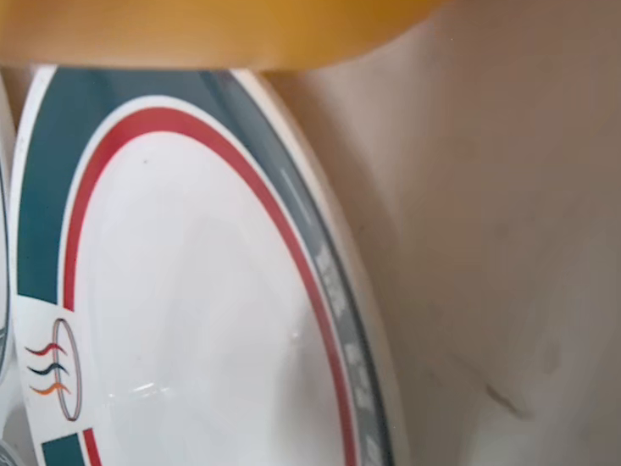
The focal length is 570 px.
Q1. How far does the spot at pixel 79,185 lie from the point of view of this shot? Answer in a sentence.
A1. In camera coordinates, the spot at pixel 79,185 has a depth of 18.1 cm.

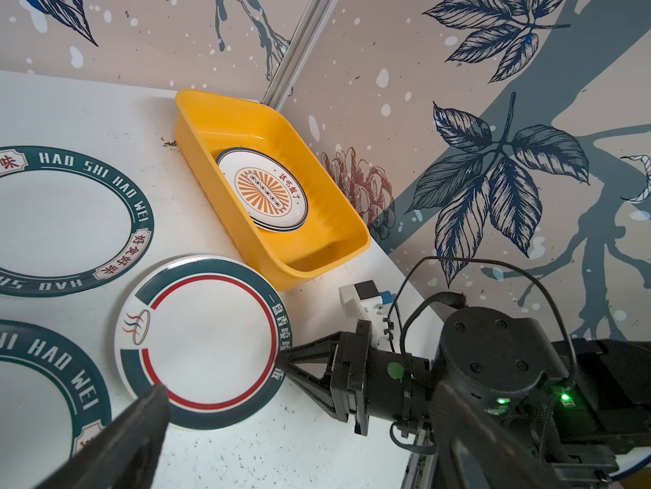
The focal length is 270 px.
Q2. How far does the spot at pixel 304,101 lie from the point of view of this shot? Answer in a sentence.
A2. In camera coordinates, the spot at pixel 304,101 has a depth of 72.7 cm.

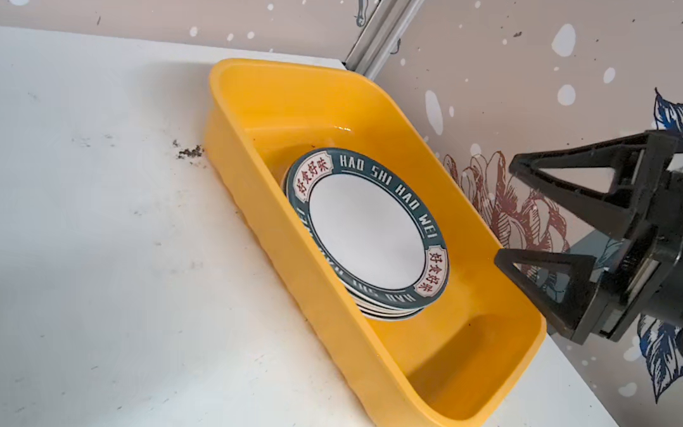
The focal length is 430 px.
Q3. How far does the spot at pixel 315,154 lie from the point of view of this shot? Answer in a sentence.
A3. In camera coordinates, the spot at pixel 315,154 has a depth of 43.7 cm.

